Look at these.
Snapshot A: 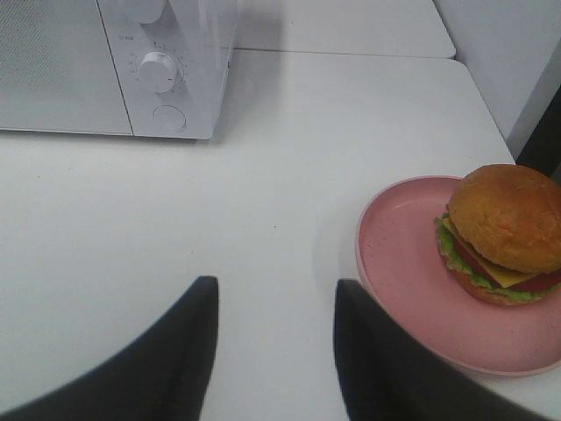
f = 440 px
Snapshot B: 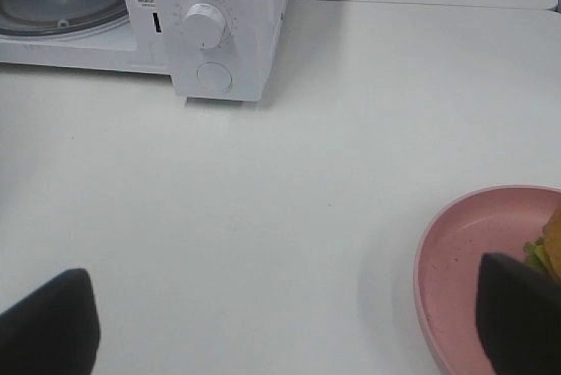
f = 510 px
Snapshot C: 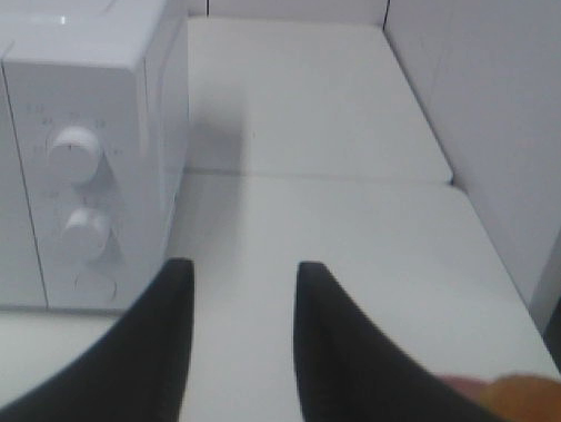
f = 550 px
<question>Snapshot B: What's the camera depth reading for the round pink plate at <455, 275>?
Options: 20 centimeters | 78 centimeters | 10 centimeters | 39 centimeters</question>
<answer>39 centimeters</answer>
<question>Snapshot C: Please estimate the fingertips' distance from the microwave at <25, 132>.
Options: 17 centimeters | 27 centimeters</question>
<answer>27 centimeters</answer>
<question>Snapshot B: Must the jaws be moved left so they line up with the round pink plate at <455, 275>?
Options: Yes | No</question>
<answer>No</answer>
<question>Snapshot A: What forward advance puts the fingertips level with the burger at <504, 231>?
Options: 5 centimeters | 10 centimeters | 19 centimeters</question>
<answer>19 centimeters</answer>
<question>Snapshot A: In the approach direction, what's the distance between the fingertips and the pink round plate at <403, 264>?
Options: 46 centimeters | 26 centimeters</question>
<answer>26 centimeters</answer>
